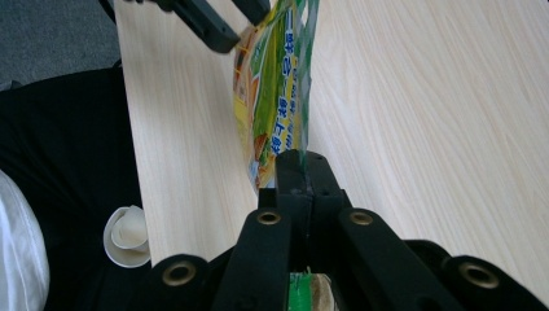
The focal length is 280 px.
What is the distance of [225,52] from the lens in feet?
0.598

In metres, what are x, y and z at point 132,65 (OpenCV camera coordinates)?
(-0.158, -0.100, 0.312)

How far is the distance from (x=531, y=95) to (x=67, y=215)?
612 mm

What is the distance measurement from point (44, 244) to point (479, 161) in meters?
0.496

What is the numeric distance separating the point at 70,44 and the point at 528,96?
1.288 meters

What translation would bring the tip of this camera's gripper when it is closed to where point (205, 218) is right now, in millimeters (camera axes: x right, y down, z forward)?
(-77, 56, 167)

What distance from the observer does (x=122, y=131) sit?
390mm

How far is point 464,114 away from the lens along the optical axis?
34.6 cm

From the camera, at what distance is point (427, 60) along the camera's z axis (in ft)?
1.183

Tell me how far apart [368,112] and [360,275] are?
0.297 meters

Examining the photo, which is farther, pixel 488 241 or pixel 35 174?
pixel 35 174

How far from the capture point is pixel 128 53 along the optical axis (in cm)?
31.6

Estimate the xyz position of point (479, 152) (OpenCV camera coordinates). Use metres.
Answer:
(0.247, -0.004, 0.335)

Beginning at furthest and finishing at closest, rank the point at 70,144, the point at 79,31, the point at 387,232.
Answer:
the point at 79,31 → the point at 70,144 → the point at 387,232

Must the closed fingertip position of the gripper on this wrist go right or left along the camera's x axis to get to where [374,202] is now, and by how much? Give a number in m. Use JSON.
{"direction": "right", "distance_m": 0.100}

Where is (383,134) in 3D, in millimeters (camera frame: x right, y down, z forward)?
(127, -24, 326)

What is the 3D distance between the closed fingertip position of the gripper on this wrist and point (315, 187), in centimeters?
3.0

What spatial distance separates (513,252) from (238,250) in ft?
1.236

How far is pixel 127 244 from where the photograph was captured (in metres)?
0.397

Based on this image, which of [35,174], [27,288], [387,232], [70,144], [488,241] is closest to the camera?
[387,232]

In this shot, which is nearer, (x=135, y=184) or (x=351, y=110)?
(x=351, y=110)

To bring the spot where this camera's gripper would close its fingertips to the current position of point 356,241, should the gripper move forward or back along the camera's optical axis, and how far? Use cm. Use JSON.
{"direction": "back", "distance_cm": 4.8}

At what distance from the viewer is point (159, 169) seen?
11.29 inches

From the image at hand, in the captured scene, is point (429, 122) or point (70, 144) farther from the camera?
point (70, 144)

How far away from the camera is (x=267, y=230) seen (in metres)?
0.067

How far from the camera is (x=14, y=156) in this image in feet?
1.080

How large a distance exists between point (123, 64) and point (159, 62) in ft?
0.128
